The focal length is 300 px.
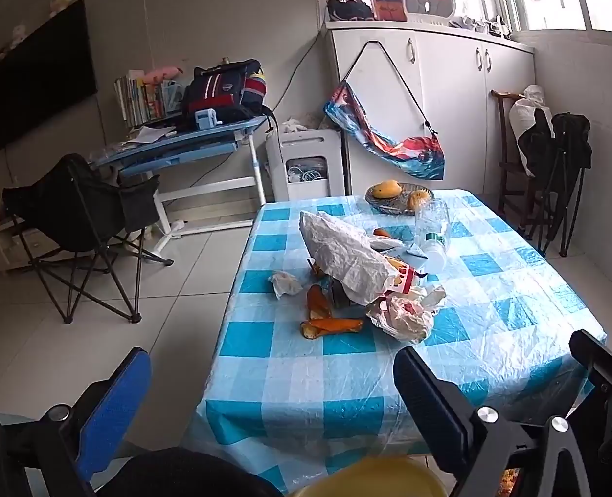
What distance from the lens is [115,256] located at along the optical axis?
4.585 ft

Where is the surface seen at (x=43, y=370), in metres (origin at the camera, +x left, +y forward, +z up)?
(1.008, 0.765, -0.469)

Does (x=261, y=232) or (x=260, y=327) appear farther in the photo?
(x=261, y=232)

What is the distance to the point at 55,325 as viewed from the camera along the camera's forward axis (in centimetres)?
99.0

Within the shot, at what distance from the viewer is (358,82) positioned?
1221 millimetres

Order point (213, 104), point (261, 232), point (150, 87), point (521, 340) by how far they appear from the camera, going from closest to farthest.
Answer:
point (521, 340)
point (261, 232)
point (213, 104)
point (150, 87)

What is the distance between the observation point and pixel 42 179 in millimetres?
694

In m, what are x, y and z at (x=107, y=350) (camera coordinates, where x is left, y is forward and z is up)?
(0.704, 0.866, -0.364)

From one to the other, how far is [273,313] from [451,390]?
29.4 centimetres

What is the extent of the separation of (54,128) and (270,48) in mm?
1543

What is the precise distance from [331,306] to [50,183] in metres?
0.96

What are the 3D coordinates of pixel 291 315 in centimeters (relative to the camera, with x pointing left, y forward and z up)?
(1.7, 35.1, -8.0)

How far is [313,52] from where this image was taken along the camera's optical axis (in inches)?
52.82

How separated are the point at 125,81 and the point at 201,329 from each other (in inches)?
51.35

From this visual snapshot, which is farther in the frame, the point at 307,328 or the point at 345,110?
the point at 345,110

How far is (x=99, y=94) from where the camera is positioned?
1.34 meters

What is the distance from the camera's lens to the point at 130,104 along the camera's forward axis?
124.4 cm

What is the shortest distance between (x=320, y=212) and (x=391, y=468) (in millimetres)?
422

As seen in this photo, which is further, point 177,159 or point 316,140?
point 316,140

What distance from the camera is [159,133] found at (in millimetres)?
1217

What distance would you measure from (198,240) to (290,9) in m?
1.37

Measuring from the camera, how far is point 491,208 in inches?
59.10

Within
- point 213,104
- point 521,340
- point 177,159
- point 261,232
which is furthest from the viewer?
point 177,159
